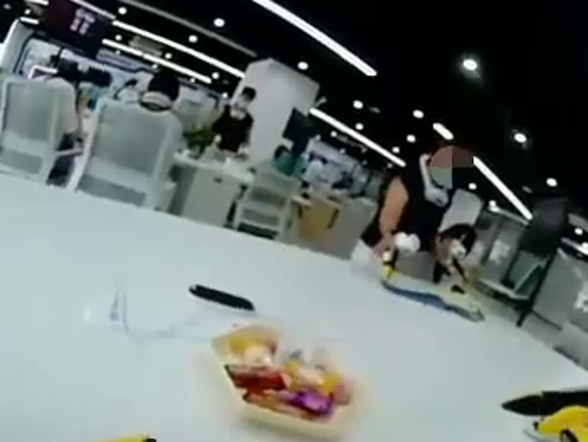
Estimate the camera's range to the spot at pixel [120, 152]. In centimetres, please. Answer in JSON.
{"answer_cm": 162.1}
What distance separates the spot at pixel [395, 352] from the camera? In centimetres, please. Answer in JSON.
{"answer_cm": 67.6}
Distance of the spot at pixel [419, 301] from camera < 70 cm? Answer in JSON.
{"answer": false}
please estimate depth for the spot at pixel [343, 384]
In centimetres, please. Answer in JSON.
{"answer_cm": 44.9}
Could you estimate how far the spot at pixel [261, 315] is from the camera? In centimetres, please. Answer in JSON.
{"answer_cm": 61.8}
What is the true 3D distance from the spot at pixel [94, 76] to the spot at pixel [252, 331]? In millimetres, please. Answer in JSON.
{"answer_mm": 6414}
